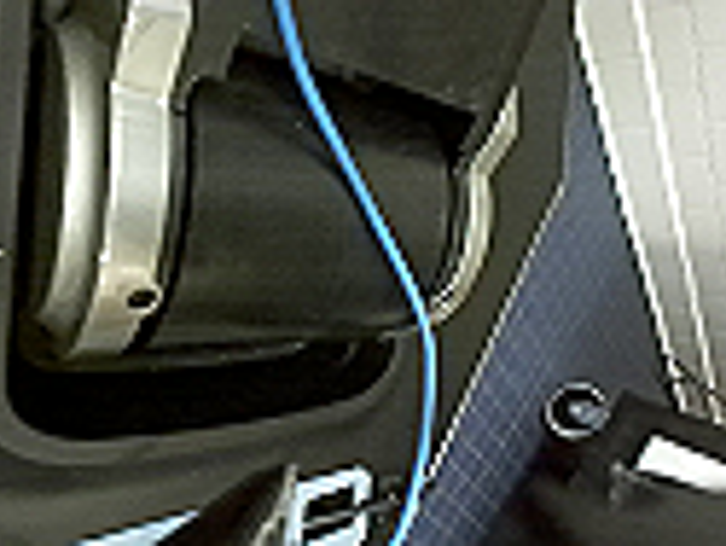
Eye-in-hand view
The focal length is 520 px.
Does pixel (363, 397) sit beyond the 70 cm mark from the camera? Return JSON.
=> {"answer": false}
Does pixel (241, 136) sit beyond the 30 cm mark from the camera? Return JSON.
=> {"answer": false}
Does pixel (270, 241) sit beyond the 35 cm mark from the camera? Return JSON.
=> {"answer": false}
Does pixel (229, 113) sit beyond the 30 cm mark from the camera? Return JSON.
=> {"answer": false}
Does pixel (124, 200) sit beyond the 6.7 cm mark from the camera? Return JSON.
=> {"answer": true}
